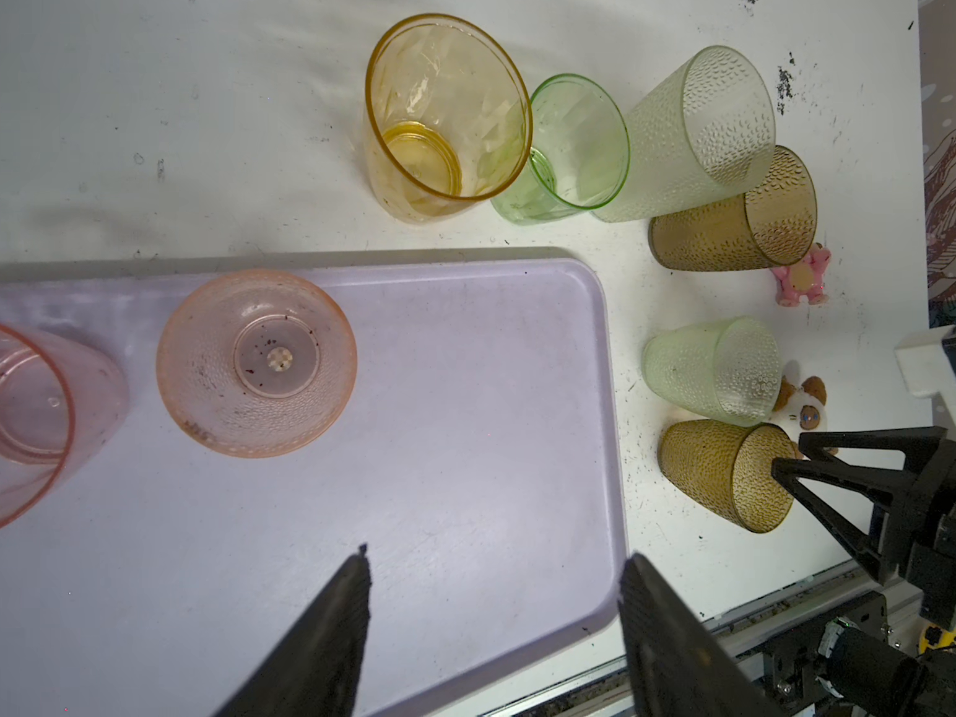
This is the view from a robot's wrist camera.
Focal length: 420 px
Query: In the camera view, which side of the amber tumbler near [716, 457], left or right, faces toward the gripper?
Result: left
Query: If the gripper must move away from the amber tumbler, should it shift left or right in this view?
Result: left
Query: Which side of the image is free of the tray near [122, 604], left or right?
Result: right
Query: Cropping away the half of the image without the part of the tray near [122, 604], which half would be kept, left or right?
Result: left
